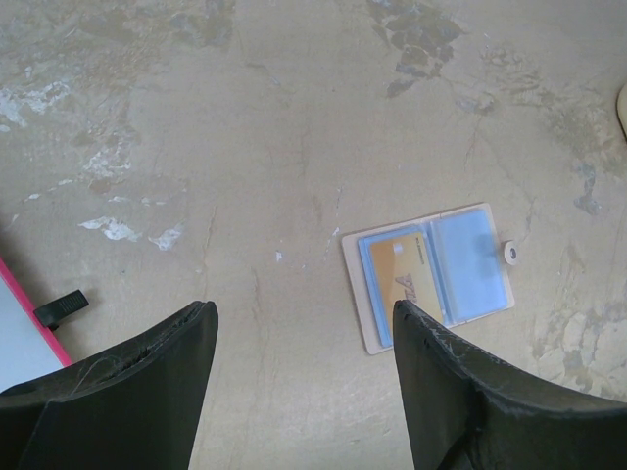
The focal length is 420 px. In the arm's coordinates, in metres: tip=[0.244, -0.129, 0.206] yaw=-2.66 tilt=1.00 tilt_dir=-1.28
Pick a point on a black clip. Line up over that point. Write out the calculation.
Black clip: at (62, 308)
Where the gripper would land: (245, 303)
Error right in the picture ≈ -0.121 m
Error up in the picture ≈ -0.003 m
Picture right, in the arm's axes = (cos(yaw), sin(yaw)) = (cos(-2.66), sin(-2.66)) = (-0.886, -0.463)
Picture up, in the arm's axes = (-sin(yaw), cos(yaw)) = (0.463, -0.886)
Move = error right × picture right + error up × picture up = -0.121 × (-0.886, -0.463) + (-0.003) × (0.463, -0.886) = (0.106, 0.059) m
New position = tip + move = (0.244, -0.129) + (0.106, 0.059) = (0.350, -0.070) m
Distance to move = √(0.106² + 0.059²) = 0.121 m
Lined up before moving (within 0.02 m)? 0.121 ≥ 0.02, so no
